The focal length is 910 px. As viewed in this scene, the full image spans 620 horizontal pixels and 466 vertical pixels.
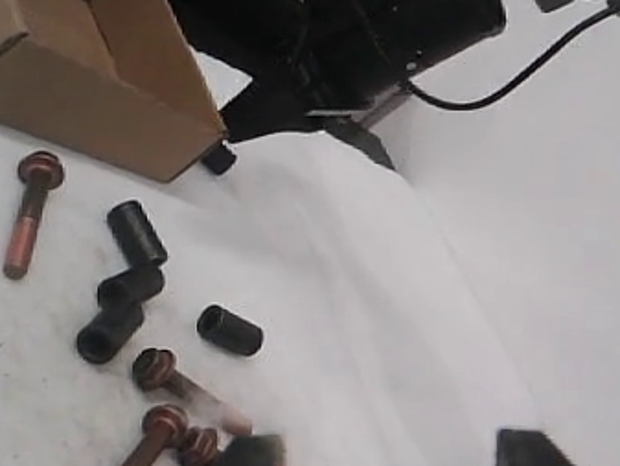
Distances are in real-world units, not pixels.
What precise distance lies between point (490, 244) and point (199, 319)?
0.490 metres

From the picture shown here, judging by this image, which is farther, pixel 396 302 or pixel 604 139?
pixel 604 139

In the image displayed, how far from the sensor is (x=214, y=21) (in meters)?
0.785

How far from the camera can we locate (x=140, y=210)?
0.465 meters

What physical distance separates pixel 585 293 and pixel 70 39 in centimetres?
51.2

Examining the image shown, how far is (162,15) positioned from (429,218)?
444 mm

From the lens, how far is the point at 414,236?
2.866 ft

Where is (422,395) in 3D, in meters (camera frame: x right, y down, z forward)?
(0.082, 0.118, 0.654)

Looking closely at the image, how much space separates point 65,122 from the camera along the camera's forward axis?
1.512 ft

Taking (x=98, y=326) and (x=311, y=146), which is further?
(x=311, y=146)

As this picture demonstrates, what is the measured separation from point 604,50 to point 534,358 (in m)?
0.308

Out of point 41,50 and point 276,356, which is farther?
point 276,356

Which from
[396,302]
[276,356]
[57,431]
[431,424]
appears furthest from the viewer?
[396,302]

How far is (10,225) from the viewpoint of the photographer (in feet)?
1.323

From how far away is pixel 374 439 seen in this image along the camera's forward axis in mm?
555

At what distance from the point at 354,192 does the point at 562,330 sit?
234mm

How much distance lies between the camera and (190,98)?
0.538m

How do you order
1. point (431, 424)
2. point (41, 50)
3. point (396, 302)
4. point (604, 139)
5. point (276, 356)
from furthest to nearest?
point (604, 139), point (396, 302), point (431, 424), point (276, 356), point (41, 50)

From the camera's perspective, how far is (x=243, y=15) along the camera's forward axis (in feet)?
2.616

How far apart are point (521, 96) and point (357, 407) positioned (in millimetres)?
472

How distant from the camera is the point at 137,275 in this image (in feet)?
1.406

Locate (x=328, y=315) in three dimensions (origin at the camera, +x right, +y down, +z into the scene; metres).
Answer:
(0.012, 0.056, 0.608)

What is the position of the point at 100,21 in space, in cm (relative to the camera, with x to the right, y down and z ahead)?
(-13.1, -13.4, 59.0)
